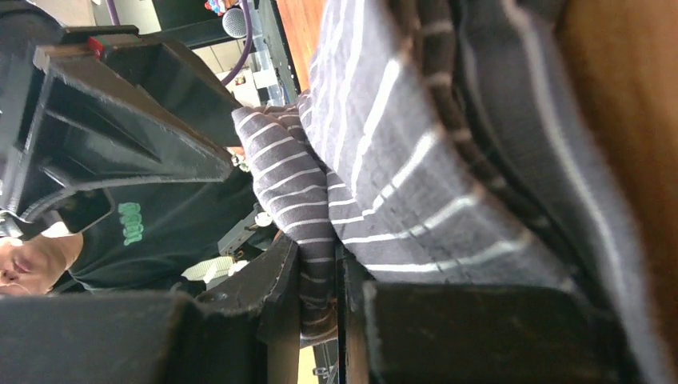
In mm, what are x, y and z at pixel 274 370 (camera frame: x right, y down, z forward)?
(-11, 32, 61)

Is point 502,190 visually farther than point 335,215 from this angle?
No

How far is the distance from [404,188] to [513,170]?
23 millimetres

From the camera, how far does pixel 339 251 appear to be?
111mm

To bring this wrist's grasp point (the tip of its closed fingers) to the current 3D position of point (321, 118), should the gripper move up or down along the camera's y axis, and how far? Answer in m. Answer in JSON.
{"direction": "up", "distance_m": 0.042}

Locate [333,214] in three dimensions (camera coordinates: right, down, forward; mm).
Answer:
(-1, 9, 118)

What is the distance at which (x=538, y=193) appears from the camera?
6.3 cm

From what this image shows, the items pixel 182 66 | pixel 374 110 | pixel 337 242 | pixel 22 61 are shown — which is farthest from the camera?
pixel 182 66

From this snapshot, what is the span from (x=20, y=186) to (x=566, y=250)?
0.759 ft

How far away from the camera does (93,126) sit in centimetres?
15.8

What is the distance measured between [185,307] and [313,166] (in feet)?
0.326

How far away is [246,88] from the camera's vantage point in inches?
40.13

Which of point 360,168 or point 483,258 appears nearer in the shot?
point 483,258

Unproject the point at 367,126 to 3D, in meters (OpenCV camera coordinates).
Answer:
(0.008, -0.016, 0.086)

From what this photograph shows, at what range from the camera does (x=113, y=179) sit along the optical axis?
0.174 meters

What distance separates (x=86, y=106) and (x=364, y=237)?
147 millimetres

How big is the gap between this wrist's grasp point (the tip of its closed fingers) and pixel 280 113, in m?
0.056

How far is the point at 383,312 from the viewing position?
0.033 meters

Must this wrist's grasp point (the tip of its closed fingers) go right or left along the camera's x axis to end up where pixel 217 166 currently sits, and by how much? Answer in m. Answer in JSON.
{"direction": "left", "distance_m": 0.049}

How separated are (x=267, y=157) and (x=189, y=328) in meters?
0.106

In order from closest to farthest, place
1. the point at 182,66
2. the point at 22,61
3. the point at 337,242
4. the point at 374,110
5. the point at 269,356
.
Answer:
1. the point at 269,356
2. the point at 374,110
3. the point at 337,242
4. the point at 22,61
5. the point at 182,66

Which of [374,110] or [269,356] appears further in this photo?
[374,110]

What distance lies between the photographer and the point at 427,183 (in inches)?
2.83

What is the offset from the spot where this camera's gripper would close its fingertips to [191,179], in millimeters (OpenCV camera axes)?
(-65, -23, 19)

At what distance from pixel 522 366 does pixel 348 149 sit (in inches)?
2.94

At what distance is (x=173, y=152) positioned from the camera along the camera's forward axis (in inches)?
6.35

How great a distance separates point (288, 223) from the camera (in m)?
0.122
